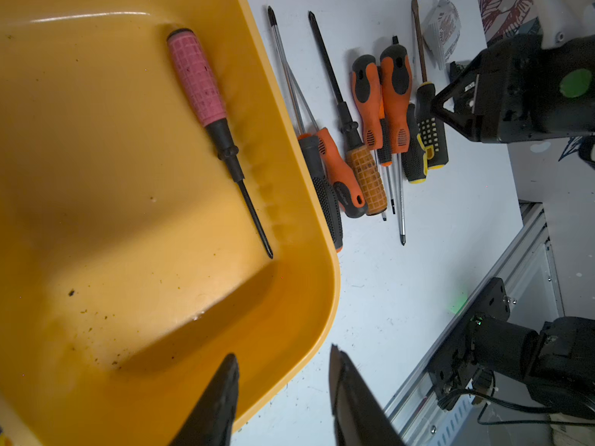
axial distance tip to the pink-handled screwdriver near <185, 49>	129 millimeters
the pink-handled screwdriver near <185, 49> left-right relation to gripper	left
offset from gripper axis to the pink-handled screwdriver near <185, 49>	left 63 millimeters, up 104 millimeters
